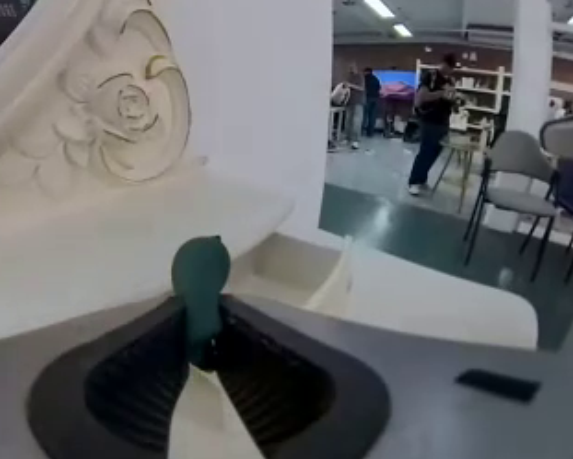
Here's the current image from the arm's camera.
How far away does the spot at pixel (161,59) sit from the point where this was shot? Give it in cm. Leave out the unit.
22.2
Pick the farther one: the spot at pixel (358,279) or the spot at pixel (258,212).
spot at pixel (358,279)
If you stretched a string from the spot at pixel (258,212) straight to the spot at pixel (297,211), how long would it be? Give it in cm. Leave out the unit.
48.3
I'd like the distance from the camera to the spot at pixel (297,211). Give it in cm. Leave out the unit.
75.1
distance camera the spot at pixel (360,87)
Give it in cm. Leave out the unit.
420.0
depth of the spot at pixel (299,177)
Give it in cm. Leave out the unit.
69.8
